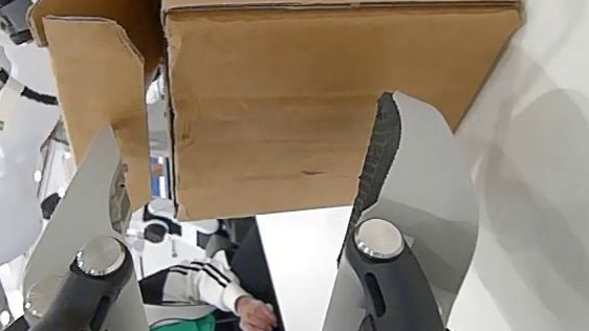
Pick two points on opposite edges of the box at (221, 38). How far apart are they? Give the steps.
Physical size ~ 10.9 cm
Endpoints: (37, 35), (505, 45)
Apparent size = sqrt((505 - 37)**2 + (45 - 35)**2) = 468 px
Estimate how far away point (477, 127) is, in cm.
13.3
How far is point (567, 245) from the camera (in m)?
0.103
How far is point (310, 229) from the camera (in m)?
0.309
